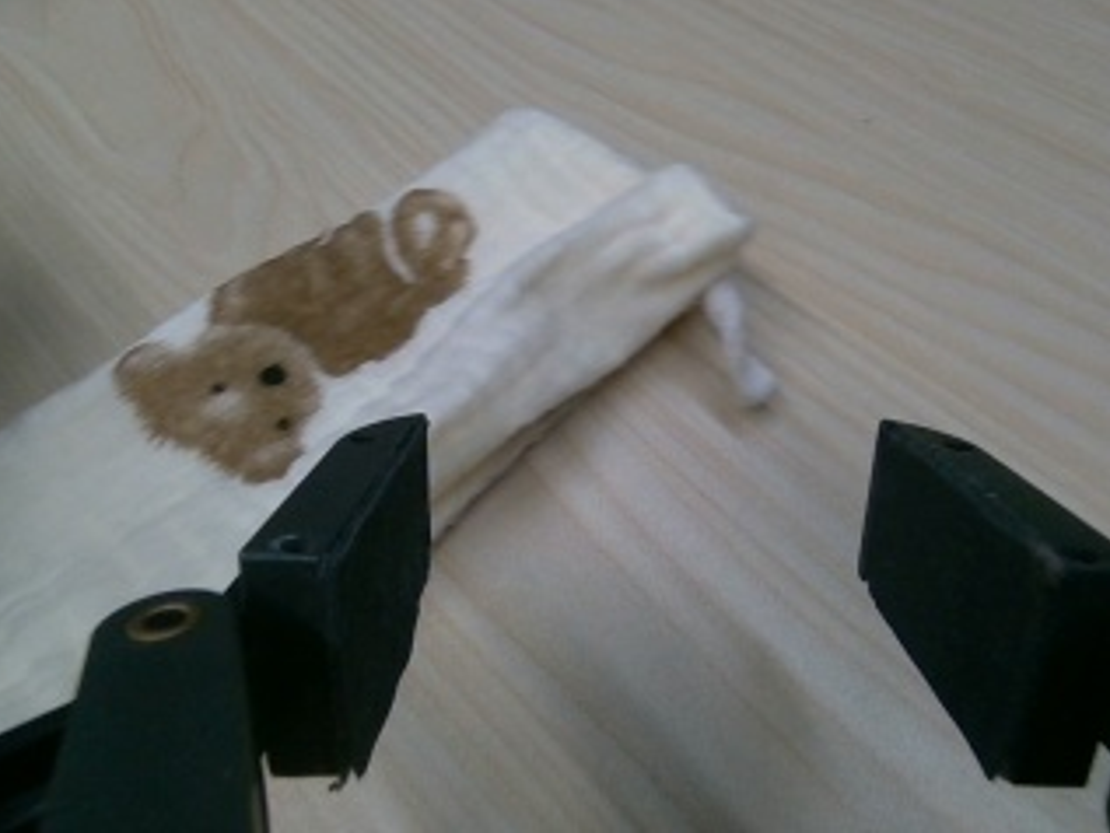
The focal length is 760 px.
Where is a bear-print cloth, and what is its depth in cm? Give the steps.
Location: (313, 316)
Edge pixels: (167, 440), (474, 225)
Size in the image = sqrt((474 - 167)^2 + (440 - 225)^2) = 375 px
True size ≈ 7.9 cm
Distance from the camera = focal length * true size / size in the image = 760 * 7.9 / 375 = 16.0 cm
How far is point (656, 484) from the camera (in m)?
0.148
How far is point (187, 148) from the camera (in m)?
0.207
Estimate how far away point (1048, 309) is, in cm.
17.1
